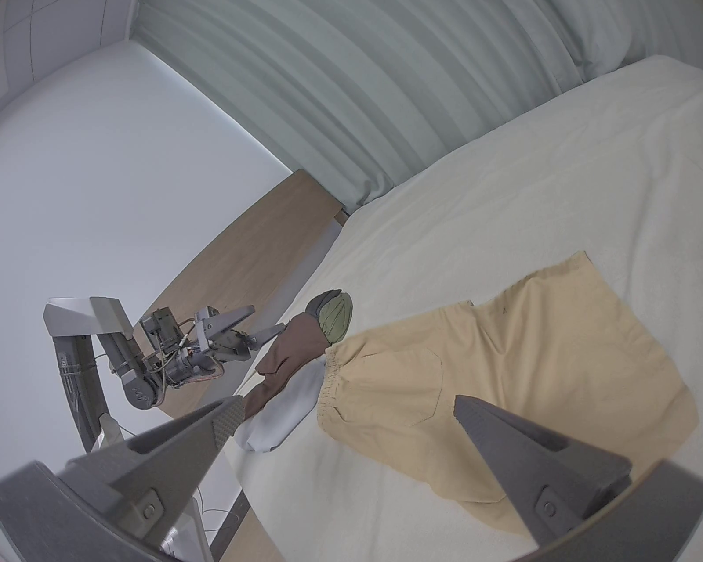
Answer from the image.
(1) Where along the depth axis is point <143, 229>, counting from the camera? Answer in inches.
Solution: 32.4
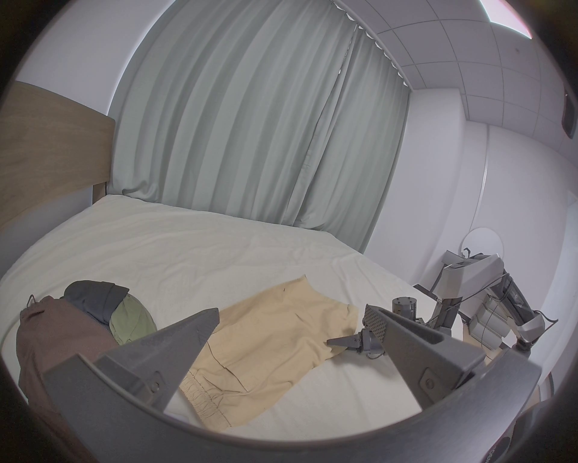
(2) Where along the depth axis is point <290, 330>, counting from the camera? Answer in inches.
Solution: 12.7
